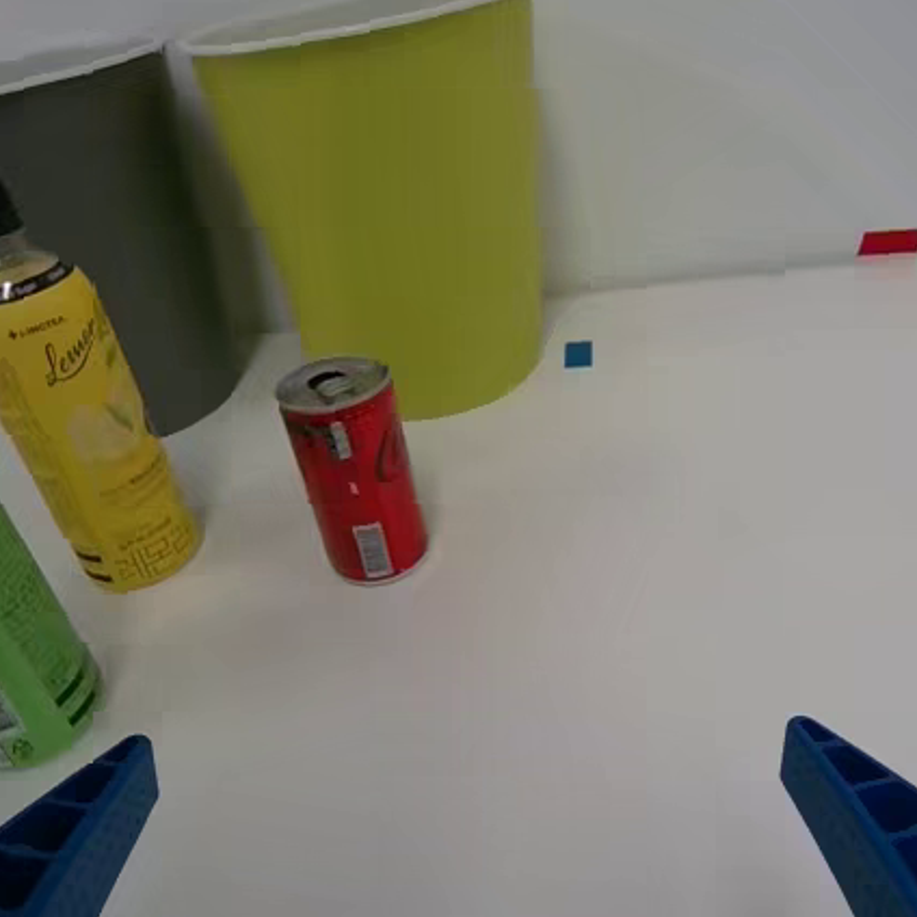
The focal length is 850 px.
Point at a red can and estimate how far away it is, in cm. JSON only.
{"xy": [353, 470], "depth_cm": 38.2}
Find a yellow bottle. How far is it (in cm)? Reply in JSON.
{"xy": [76, 424], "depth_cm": 39.4}
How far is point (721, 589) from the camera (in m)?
0.386
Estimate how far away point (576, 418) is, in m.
0.523
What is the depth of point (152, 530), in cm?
44.0
